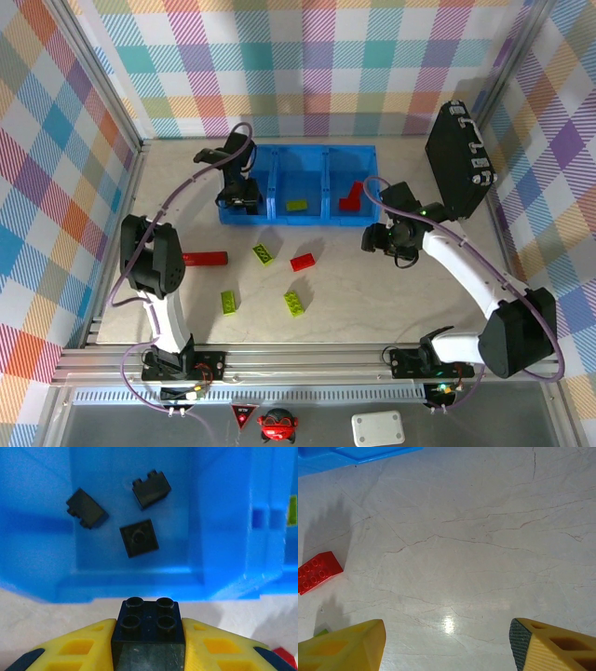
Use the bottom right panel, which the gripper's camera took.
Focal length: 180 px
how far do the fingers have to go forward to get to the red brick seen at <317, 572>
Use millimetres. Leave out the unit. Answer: 128
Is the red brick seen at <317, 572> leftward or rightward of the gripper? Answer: left
